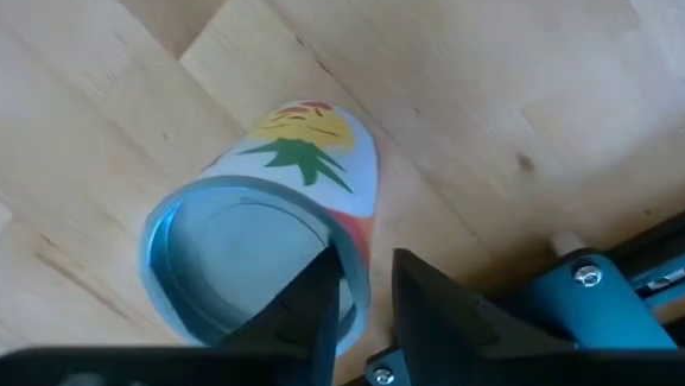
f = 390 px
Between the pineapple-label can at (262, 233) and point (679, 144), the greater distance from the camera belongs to point (679, 144).
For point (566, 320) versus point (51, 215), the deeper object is point (51, 215).
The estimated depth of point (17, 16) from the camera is 6.5in.
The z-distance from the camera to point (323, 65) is 6.2in.
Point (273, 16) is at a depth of 5.9in.
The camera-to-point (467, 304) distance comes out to 2.8in.
